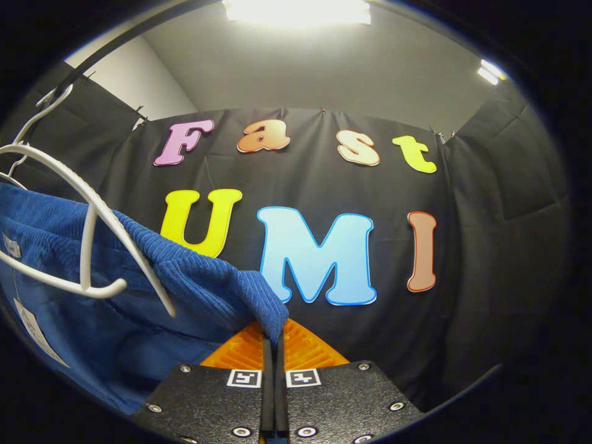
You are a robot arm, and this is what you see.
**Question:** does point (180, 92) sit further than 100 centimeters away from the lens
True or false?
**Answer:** true

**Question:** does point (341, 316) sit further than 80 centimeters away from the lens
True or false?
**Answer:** false

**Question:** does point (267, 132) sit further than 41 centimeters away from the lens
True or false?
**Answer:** true

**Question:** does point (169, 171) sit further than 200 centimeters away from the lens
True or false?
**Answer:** false

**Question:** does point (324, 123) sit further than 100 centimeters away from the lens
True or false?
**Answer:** false

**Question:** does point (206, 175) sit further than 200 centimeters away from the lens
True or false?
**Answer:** false

